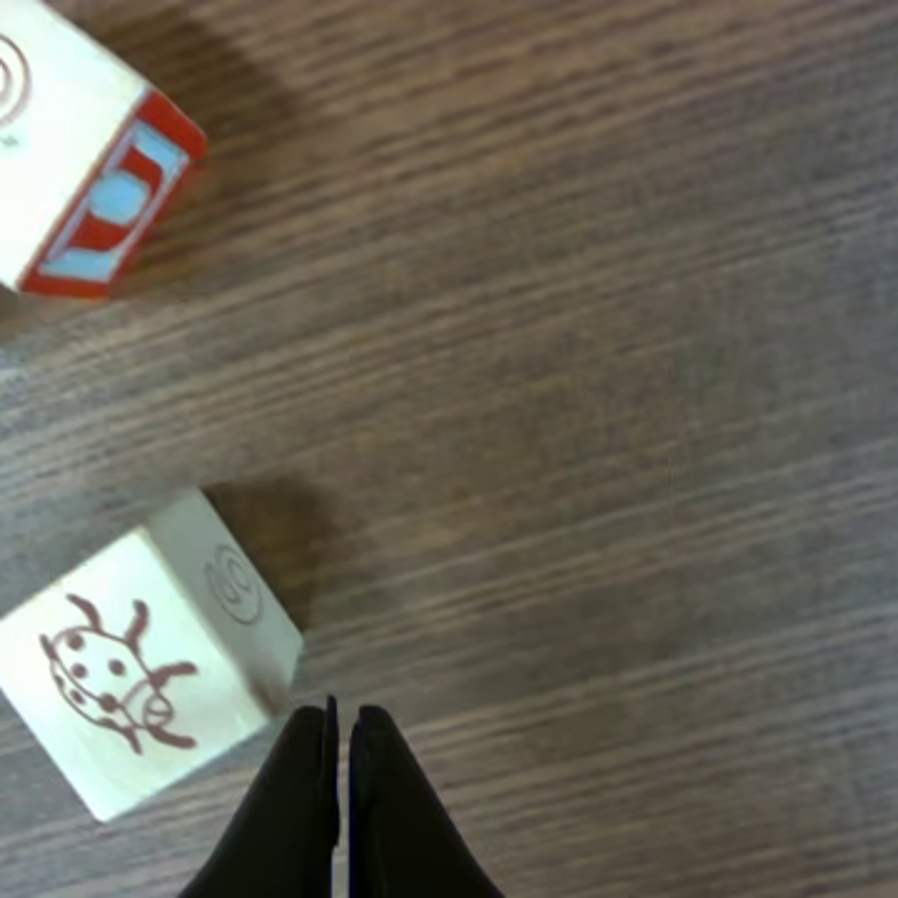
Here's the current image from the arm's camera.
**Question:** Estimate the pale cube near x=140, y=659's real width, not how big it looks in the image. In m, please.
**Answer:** Looks like 0.038 m.

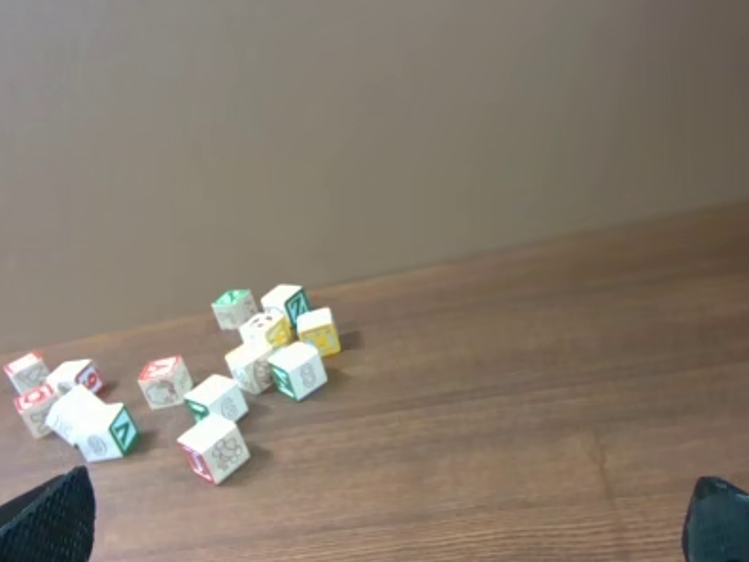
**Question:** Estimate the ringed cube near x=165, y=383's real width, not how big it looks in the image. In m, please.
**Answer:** Looks like 0.037 m.

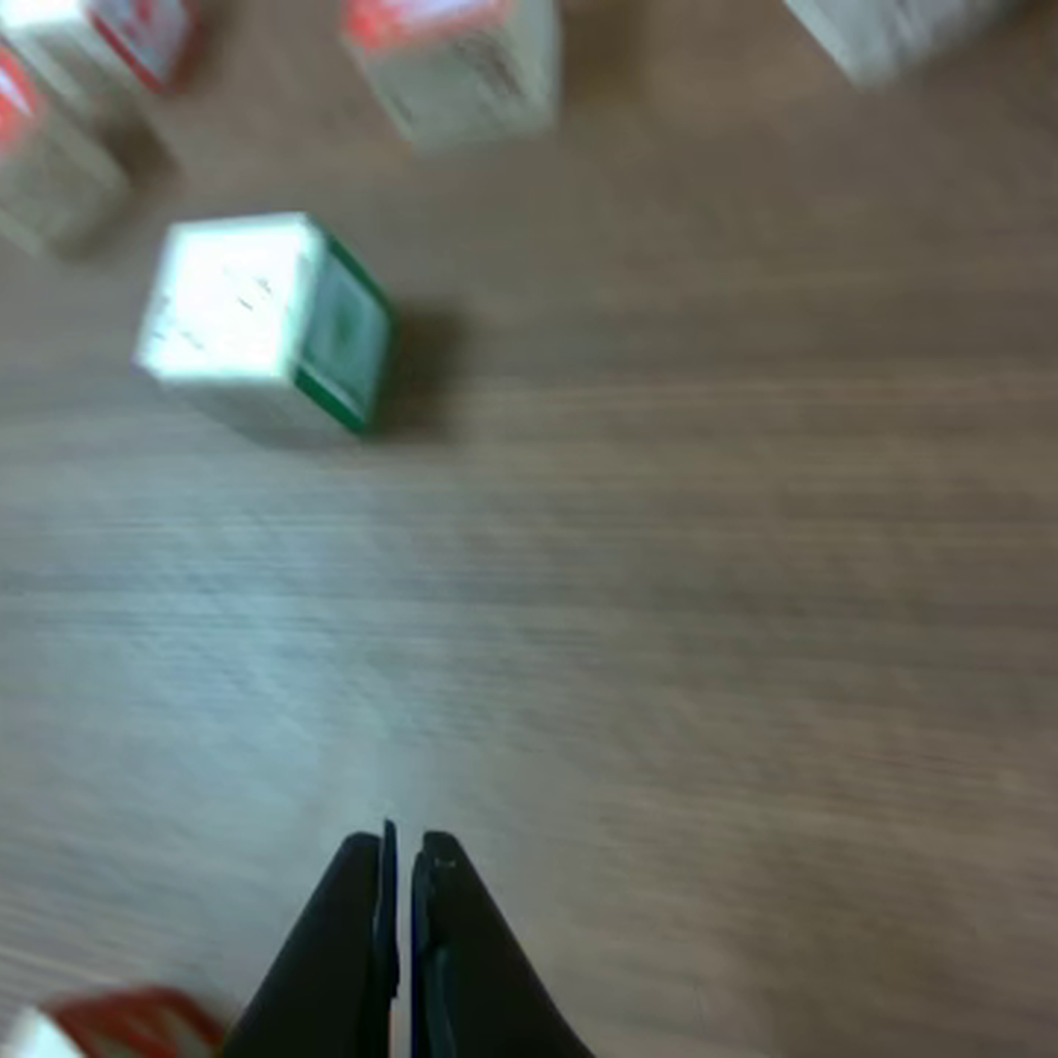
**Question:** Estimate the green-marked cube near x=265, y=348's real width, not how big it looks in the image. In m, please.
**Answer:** Looks like 0.044 m.

